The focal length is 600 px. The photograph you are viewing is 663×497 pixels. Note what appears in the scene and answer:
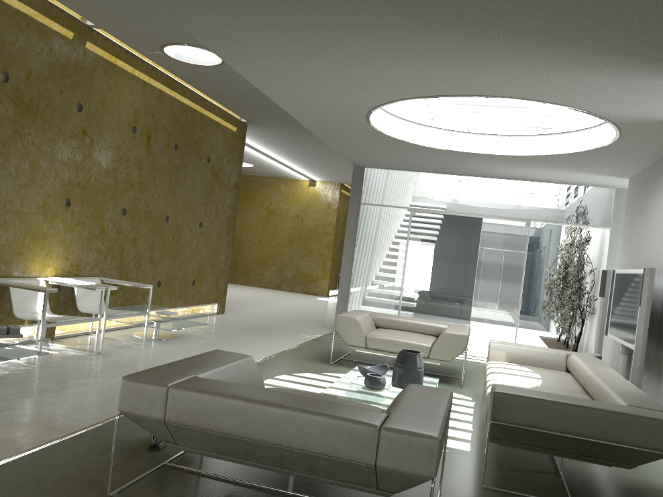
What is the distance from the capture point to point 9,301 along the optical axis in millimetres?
5578

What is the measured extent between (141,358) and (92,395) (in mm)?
1474

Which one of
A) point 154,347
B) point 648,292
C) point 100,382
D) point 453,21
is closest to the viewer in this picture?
point 453,21

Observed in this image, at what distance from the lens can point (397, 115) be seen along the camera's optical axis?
6.93m

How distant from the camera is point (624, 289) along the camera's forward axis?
6.32 m

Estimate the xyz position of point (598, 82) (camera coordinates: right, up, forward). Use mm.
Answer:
(1908, 1186, 4269)

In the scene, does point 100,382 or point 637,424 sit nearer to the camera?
point 637,424

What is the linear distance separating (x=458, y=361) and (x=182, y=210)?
14.5 feet

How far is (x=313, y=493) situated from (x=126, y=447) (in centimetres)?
114

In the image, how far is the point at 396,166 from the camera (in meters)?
9.07

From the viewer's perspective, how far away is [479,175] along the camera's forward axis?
9.00 m

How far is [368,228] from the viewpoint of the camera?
949cm

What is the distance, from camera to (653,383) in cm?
568

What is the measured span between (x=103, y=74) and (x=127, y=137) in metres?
0.81

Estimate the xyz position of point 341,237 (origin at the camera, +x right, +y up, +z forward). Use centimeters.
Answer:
(31, 34, 1790)

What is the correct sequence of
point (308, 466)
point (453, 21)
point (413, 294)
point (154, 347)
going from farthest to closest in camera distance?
point (413, 294) → point (154, 347) → point (453, 21) → point (308, 466)

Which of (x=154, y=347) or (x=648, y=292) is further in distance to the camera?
(x=154, y=347)

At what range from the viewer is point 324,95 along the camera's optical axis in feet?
18.1

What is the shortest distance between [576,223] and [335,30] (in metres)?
6.09

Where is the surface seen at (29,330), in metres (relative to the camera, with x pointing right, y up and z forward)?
(-3.02, -0.82, 5.92)

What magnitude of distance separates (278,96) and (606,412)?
399 cm

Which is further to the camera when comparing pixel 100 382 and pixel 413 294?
pixel 413 294

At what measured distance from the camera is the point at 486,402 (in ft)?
13.3
